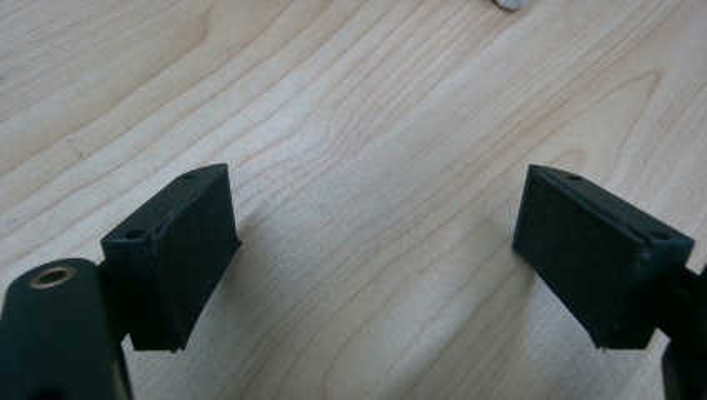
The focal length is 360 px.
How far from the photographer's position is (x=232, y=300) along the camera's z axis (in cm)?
9.2

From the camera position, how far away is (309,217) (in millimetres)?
102

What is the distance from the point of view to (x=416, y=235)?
0.100 metres

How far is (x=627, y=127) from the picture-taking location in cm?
11.5

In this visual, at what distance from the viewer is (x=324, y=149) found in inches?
4.39

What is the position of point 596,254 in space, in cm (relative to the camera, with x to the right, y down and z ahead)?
(4.5, 1.0, 6.6)

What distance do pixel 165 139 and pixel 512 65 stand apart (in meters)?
0.119

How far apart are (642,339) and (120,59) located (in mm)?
165

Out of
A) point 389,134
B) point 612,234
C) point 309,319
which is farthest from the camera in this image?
point 389,134

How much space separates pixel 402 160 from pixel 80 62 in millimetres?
117

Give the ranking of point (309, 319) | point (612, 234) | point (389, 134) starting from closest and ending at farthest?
point (612, 234) < point (309, 319) < point (389, 134)

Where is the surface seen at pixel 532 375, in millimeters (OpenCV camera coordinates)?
(43, 42, 85)

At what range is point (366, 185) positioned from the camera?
0.106 meters

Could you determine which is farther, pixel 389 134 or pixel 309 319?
pixel 389 134

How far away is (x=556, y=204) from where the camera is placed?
75mm

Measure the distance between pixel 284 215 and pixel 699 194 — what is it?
122mm

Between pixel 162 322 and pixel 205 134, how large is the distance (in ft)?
0.221

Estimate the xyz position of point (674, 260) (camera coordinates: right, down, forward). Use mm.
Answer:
(52, 10, 57)

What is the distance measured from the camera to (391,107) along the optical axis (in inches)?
4.66

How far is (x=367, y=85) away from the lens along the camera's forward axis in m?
0.122

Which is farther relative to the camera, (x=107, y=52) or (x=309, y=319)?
(x=107, y=52)

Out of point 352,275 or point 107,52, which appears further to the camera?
point 107,52
